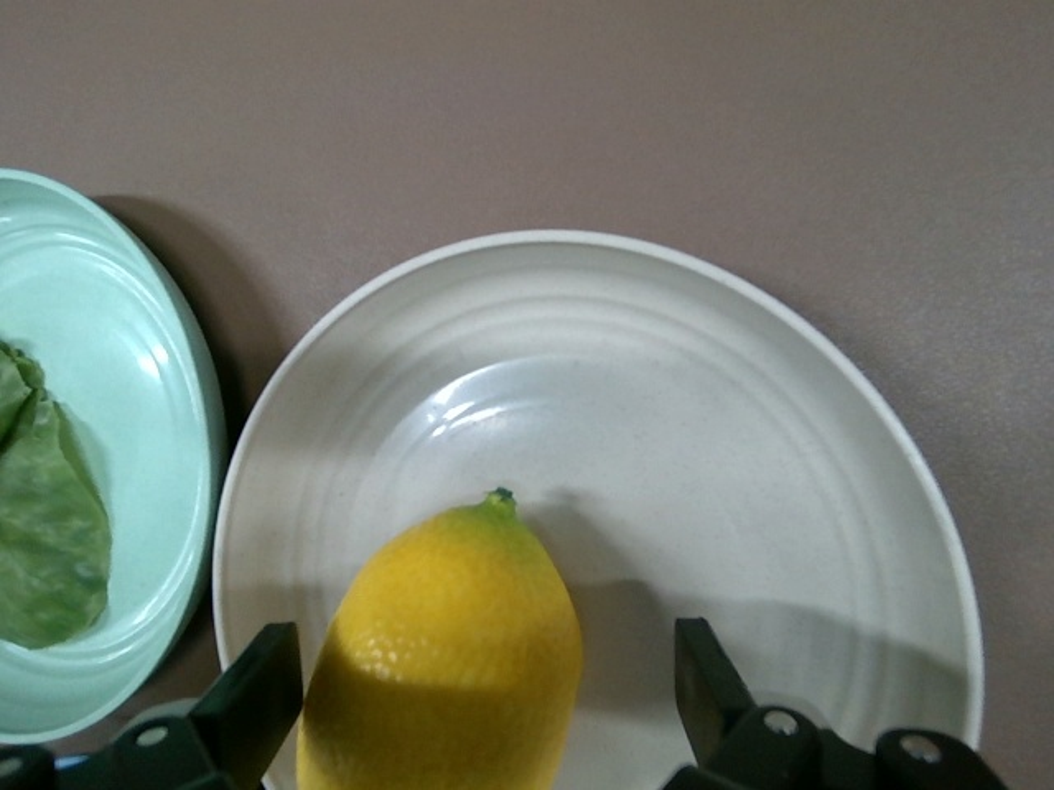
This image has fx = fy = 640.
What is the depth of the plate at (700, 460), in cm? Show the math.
Actual size ~ 18.0 cm
Edge pixels: (219, 518), (942, 501)
Size in the image = sqrt((942 - 219)**2 + (518 - 501)**2) = 723 px
Depth = focal length * actual size / size in the image = 640 * 18.0 / 723 = 15.9 cm
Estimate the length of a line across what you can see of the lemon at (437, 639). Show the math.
Actual size ~ 5.9 cm
Edge pixels: (325, 639), (580, 639)
Size in the image = 580 - 325 = 255 px
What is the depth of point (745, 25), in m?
0.163
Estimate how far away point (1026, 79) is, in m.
0.145
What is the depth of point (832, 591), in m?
0.151
